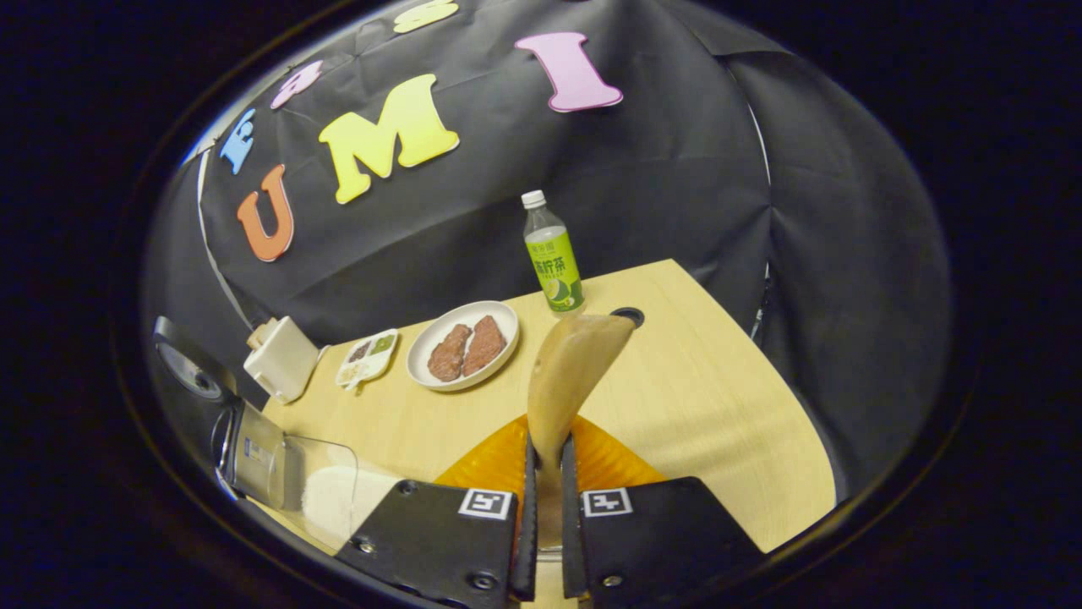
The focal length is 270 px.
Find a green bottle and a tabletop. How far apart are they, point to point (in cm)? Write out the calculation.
Green bottle: at (551, 254), depth ≈ 35.4 cm
Tabletop: at (702, 397), depth ≈ 23.1 cm
Offset in the image plane ≈ 24.2 cm
Depth offset = 35.4 - 23.1 = 12.3 cm
Straight-line distance = √(offset in the image plane² + depth offset²) = √(24.2² + 12.3²) = 27.1 cm
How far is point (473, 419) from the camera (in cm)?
30.6
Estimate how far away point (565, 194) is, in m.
0.546
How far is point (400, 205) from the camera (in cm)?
53.3
